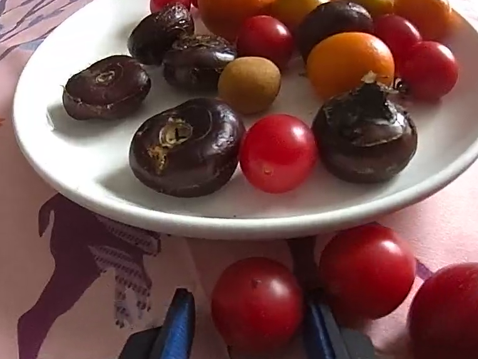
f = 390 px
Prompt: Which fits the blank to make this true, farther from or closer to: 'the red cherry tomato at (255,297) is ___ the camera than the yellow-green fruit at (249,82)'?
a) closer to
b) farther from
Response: a

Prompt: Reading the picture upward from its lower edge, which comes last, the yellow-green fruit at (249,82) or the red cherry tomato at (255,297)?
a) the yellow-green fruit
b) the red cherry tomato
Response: a

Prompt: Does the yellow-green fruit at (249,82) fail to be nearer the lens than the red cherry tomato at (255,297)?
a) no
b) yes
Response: b

